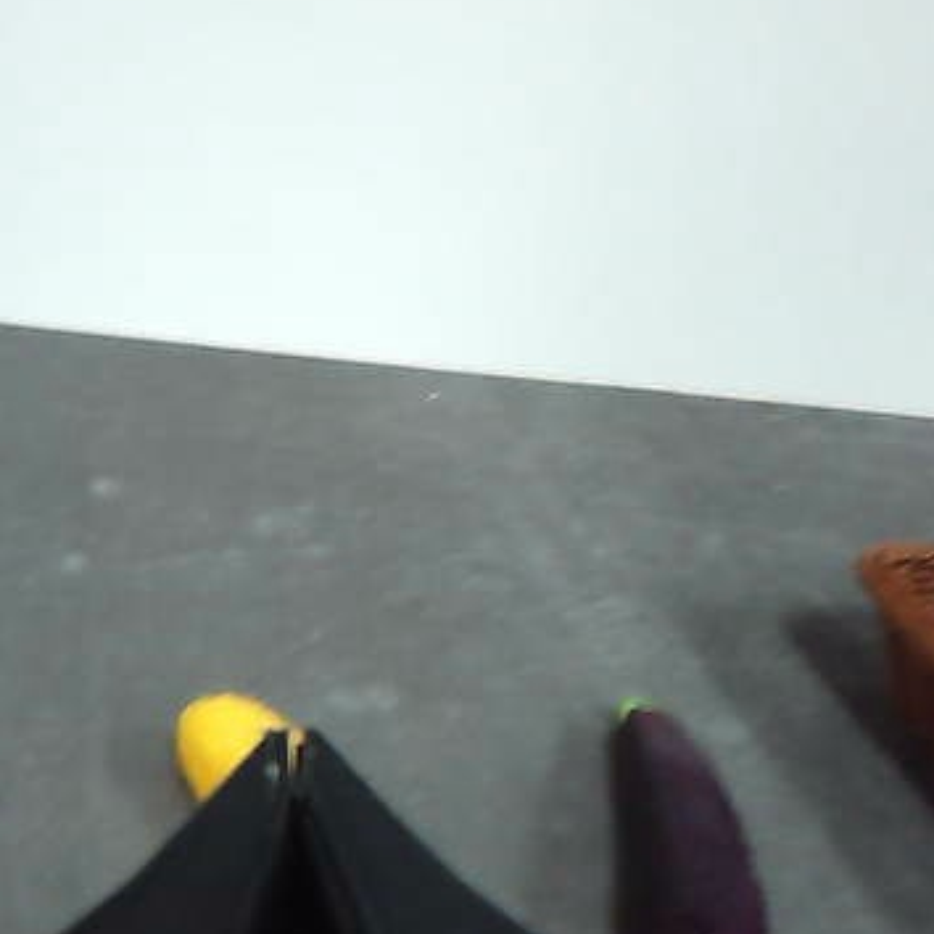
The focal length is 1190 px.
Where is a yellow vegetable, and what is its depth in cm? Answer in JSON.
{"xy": [217, 742], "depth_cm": 40.2}
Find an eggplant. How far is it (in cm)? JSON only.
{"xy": [687, 856], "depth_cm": 39.2}
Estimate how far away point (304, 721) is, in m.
0.462
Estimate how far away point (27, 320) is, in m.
0.724
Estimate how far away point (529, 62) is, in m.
0.689
